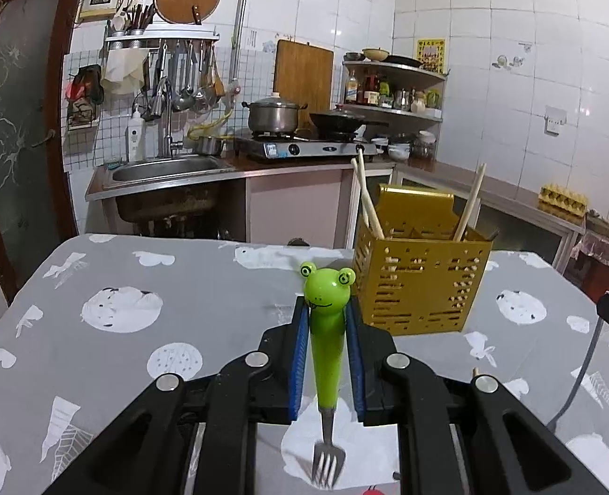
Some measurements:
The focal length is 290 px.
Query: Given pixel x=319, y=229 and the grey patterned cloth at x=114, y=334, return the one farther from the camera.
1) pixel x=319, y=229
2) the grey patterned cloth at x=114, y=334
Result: 1
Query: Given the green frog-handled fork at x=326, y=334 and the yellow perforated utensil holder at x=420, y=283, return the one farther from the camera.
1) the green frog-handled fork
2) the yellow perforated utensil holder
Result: 2
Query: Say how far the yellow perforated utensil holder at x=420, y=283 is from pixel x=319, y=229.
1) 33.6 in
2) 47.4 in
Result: 2
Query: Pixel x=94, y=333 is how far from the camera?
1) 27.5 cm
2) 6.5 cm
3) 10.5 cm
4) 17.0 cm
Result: 1
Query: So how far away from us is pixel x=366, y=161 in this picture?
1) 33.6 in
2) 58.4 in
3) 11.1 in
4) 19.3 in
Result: 2
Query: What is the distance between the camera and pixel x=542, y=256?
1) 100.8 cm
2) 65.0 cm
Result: 1
